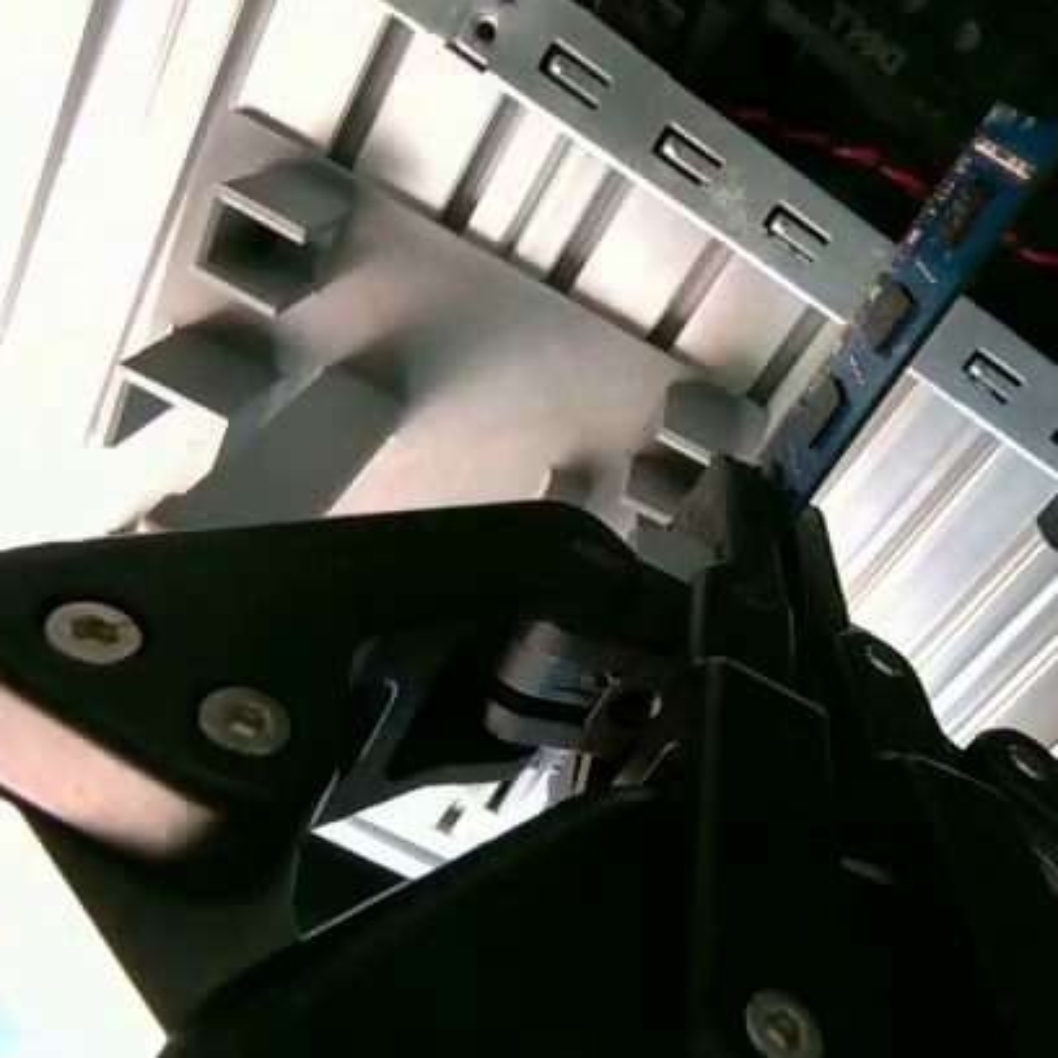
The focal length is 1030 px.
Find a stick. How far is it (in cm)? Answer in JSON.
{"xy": [932, 239], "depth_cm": 14.8}
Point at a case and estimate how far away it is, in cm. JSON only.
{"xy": [997, 382], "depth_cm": 18.6}
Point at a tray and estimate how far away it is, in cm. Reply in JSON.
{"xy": [374, 333], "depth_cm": 35.2}
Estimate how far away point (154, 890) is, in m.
0.072
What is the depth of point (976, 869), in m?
0.090
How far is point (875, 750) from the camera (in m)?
0.111
